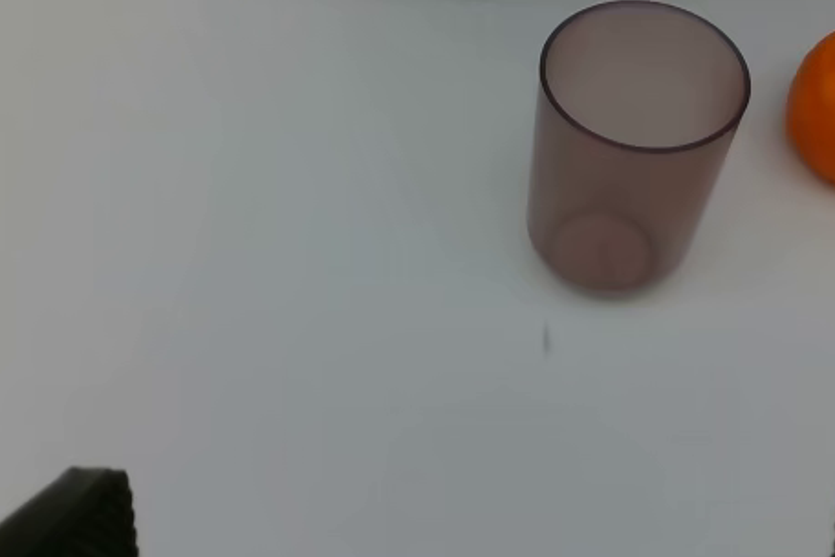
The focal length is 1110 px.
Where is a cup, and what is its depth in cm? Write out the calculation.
Location: (647, 87)
Edge pixels: (627, 289), (651, 3)
Apparent span = sqrt((651 - 627)**2 + (289 - 3)**2) = 287 px
Real span ~ 10.7 cm
Distance from the camera = focal length * real span / apparent span = 1110 * 10.7 / 287 = 41.4 cm
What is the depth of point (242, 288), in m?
0.43
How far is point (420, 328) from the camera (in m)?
0.42
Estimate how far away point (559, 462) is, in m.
0.39
